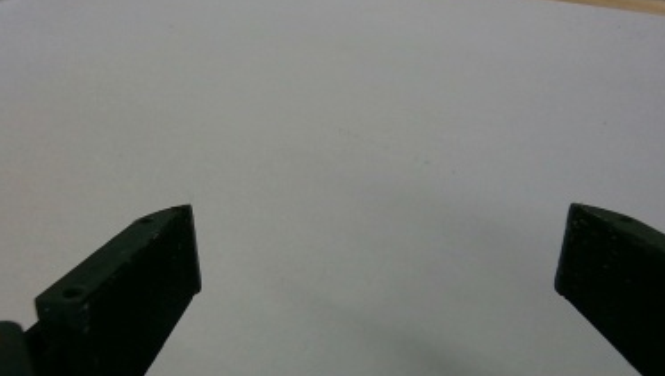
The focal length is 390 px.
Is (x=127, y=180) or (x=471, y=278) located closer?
(x=471, y=278)

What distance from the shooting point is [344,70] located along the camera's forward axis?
0.847 ft

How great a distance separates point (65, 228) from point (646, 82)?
33.0 centimetres

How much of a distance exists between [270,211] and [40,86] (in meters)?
0.205

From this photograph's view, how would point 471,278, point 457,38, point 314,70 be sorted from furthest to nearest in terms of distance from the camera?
point 457,38 → point 314,70 → point 471,278

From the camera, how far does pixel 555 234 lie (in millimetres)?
160

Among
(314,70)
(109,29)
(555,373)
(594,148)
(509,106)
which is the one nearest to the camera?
(555,373)

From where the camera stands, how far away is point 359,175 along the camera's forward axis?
190mm

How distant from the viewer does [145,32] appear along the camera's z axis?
31.2cm

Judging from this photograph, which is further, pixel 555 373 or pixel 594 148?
pixel 594 148

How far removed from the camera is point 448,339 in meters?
0.133

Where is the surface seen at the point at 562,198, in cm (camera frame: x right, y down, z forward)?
(10.5, 0.5, 17.4)

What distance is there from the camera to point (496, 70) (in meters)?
0.250

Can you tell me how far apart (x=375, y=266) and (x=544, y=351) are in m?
0.065

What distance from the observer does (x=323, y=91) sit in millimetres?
242

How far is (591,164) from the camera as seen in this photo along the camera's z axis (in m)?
0.188

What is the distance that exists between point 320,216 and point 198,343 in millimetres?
70

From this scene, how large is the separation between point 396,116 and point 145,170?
138 mm

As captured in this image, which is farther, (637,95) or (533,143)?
(637,95)

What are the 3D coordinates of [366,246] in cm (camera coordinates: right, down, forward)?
(1.4, 2.5, 16.1)

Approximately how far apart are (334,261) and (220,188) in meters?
0.070

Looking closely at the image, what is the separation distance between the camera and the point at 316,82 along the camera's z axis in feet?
0.819

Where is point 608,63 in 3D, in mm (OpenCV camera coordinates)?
(182, -82, 250)
